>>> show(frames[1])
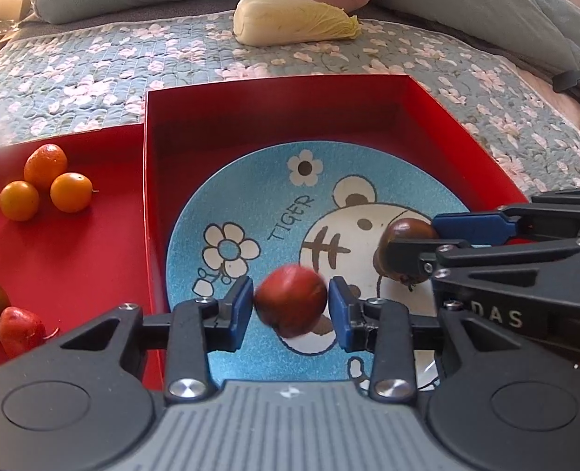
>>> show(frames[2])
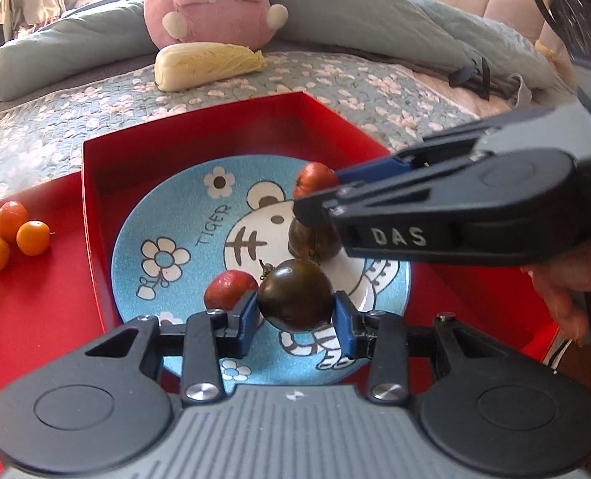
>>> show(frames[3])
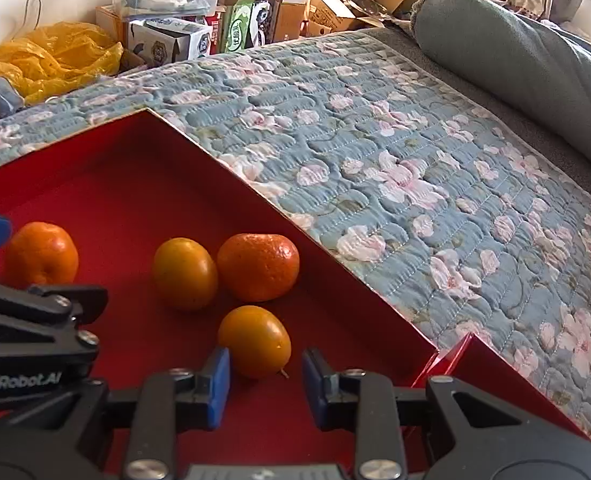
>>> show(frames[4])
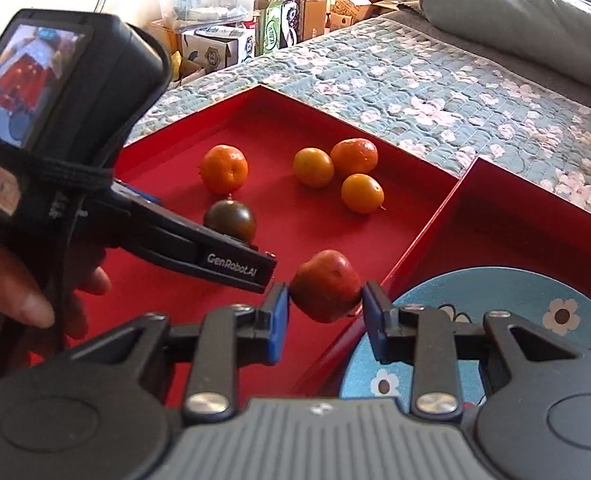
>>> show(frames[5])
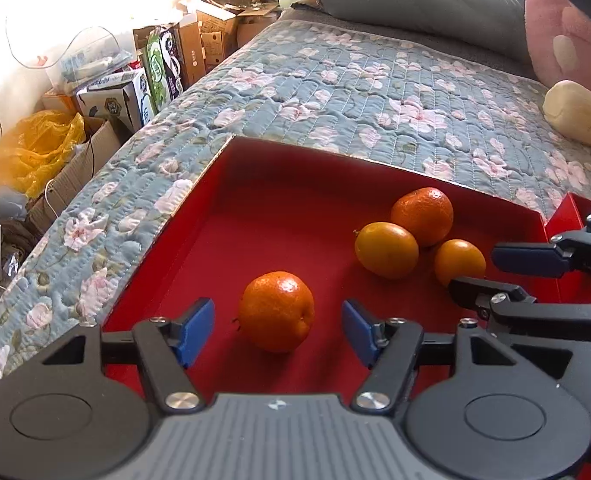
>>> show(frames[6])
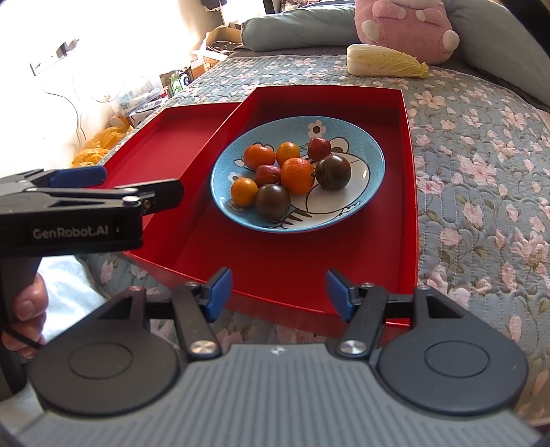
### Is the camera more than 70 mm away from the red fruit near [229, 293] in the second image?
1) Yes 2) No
1

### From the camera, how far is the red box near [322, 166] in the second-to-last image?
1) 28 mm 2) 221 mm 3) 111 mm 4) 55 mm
2

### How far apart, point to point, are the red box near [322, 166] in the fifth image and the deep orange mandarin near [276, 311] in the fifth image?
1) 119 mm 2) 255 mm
1

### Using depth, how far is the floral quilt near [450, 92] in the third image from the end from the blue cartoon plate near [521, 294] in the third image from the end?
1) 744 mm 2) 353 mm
2

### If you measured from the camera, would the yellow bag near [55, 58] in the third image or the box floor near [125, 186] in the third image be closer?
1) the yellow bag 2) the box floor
2

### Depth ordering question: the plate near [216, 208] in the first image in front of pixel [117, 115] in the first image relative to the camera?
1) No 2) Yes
2

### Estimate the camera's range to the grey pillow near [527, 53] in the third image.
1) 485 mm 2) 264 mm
1

